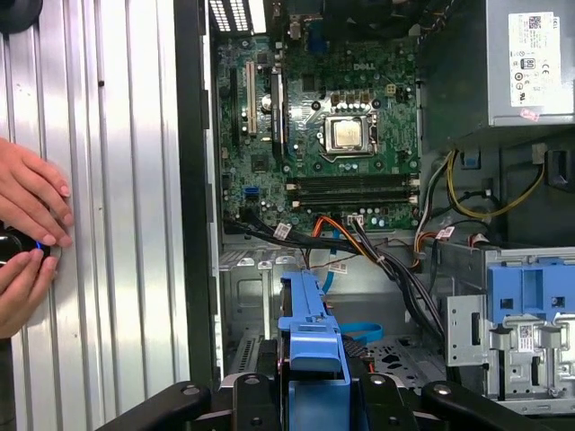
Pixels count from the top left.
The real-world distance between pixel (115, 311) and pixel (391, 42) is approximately 49 cm.
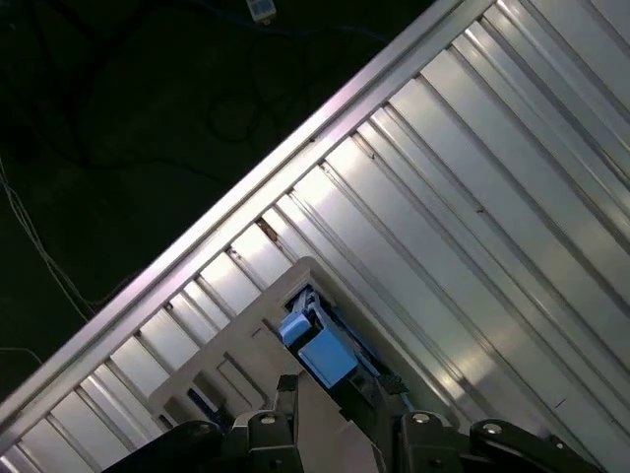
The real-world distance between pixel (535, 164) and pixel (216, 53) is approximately 109 cm.
